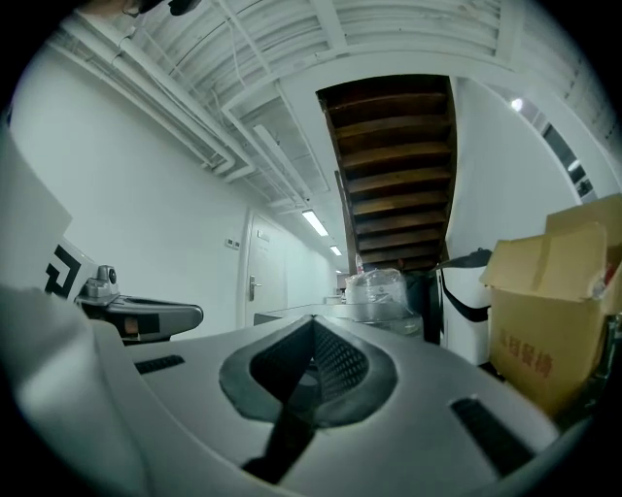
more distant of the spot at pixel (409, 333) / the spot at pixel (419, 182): the spot at pixel (419, 182)
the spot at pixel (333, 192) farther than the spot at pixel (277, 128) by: 0.8 meters
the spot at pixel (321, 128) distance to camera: 1.2 meters
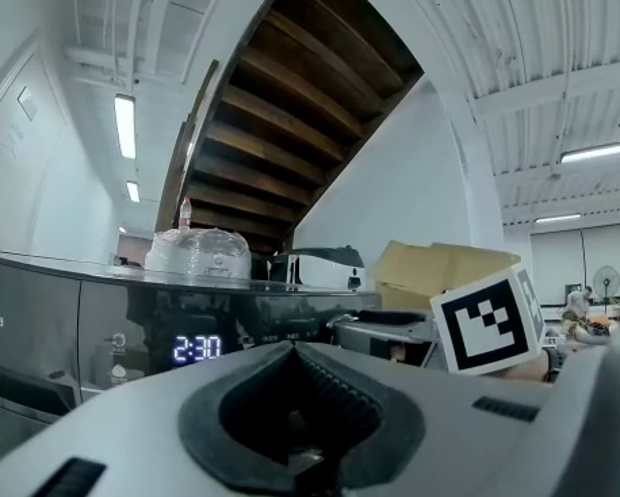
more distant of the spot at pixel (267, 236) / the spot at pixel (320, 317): the spot at pixel (267, 236)
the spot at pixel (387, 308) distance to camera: 0.8 meters
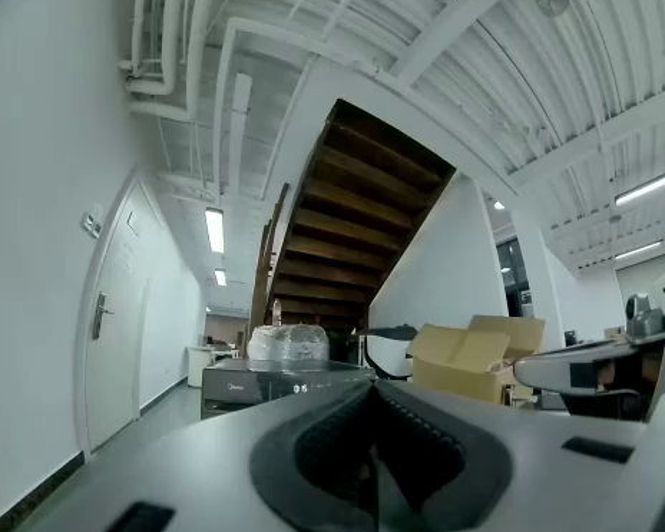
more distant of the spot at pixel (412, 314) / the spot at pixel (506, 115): the spot at pixel (412, 314)
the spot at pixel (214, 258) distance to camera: 4.0 meters
